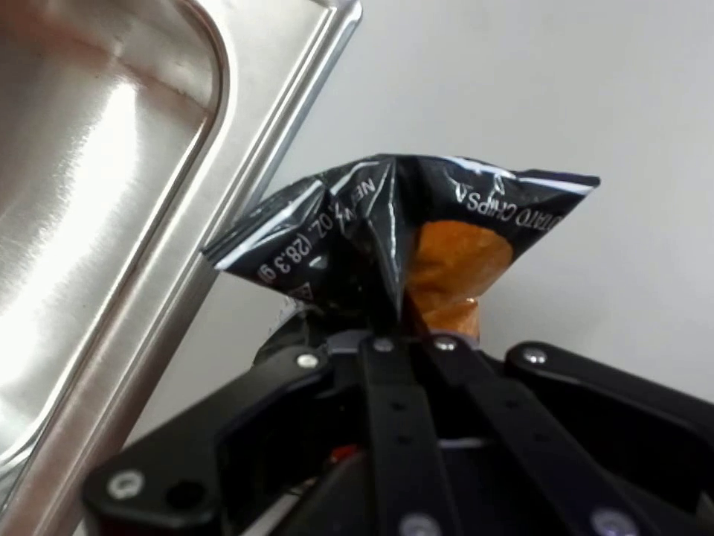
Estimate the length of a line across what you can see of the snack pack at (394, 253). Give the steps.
Physical size: about 4.1 cm
Endpoints: (387, 308), (409, 155)
Size in pixels = sqrt((409 - 387)^2 + (308 - 155)^2) = 155 px
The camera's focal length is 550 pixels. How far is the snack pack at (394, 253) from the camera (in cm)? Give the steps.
Depth = focal length * physical size / size in pixels = 550 * 4.1 / 155 = 14.5 cm
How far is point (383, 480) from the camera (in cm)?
7.8
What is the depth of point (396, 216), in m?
0.140
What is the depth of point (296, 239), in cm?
14.3
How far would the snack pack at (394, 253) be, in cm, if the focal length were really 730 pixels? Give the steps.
Depth = focal length * physical size / size in pixels = 730 * 4.1 / 155 = 19.3 cm
